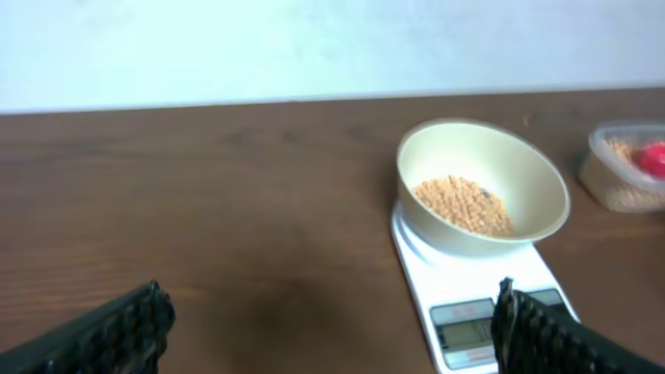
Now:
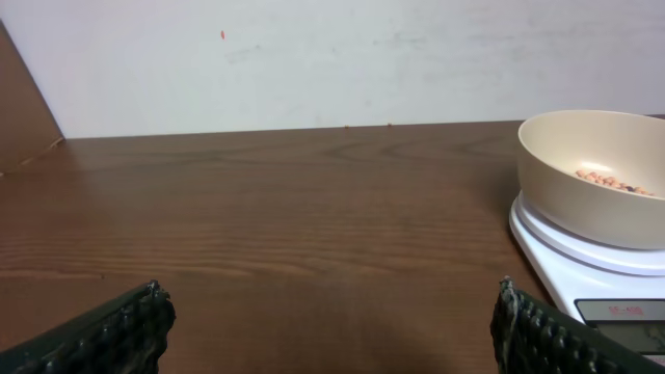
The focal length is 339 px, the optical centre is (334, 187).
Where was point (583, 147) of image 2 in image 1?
[455, 155]
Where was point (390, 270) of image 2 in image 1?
[286, 285]
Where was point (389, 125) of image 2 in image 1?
[290, 101]
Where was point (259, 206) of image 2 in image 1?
[152, 217]
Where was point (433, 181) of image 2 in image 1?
[330, 176]
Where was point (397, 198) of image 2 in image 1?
[295, 200]
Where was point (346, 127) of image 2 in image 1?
[245, 104]
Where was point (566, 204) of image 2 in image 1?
[429, 233]
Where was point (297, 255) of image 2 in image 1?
[197, 276]
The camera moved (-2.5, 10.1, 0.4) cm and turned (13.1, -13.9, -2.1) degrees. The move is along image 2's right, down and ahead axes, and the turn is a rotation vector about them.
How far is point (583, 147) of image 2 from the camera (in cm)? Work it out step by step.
In image 1: (455, 155)
Lens distortion: small
With the camera's turn undone = (455, 155) rotated by (-13.1, 13.9, 2.1) degrees = (560, 241)
Shift in y = 241 − 147 = 94 px
Pixels from centre = 241 − 187 = 54 px
Depth = (focal length × move down − pixels from centre × move ahead) ÷ shift = (339 × 10.1 − 54 × 0.4) ÷ 94 = (3423.9 − 21.6) ÷ 94 = 3402.3 ÷ 94 = 36.2 cm
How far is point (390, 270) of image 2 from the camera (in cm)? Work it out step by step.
In image 1: (286, 285)
Lens distortion: small
With the camera's turn undone = (286, 285) rotated by (-13.1, 13.9, 2.1) degrees = (363, 375)
Shift in y = 375 − 270 = 105 px
Pixels from centre = 375 − 187 = 188 px
Depth = (focal length × move down − pixels from centre × move ahead) ÷ shift = (339 × 10.1 − 188 × 0.4) ÷ 105 = (3423.9 − 75.2) ÷ 105 = 3348.7 ÷ 105 = 31.9 cm
